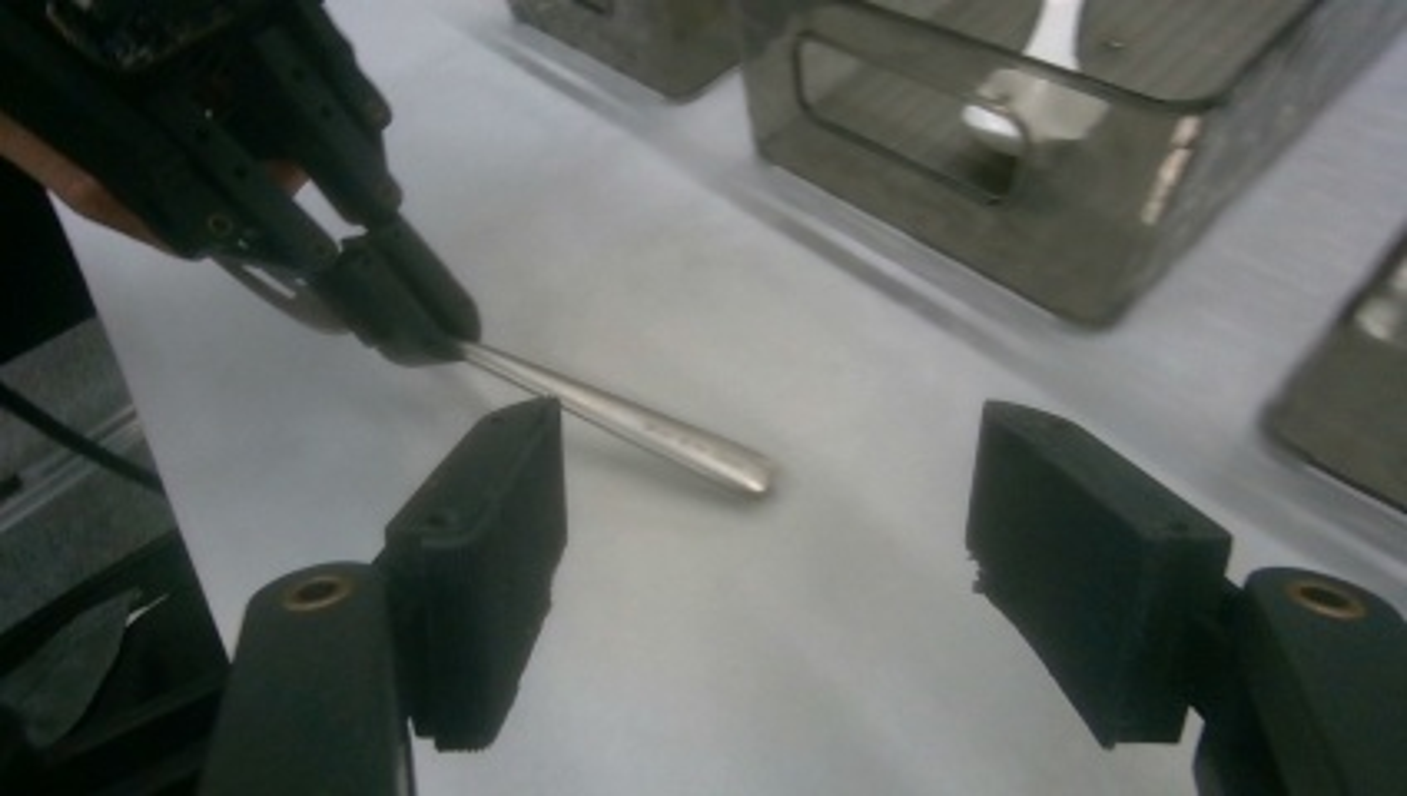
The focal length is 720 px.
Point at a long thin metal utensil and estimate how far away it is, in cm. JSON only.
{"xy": [711, 456], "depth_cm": 20.9}
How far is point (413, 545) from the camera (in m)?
0.067
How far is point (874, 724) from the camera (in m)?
0.164
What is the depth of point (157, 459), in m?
0.251
